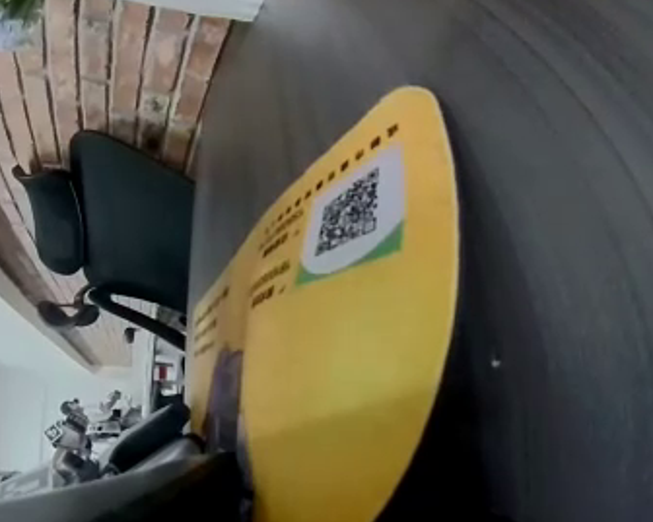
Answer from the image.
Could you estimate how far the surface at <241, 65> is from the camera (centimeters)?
28.1 centimeters

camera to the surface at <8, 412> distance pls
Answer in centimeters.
193.5 centimeters

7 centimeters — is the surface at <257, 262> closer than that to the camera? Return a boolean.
false

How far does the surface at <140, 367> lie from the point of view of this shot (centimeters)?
119.1 centimeters

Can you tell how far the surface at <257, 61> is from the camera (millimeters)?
225 millimeters

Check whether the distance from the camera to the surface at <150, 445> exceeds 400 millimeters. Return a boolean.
false

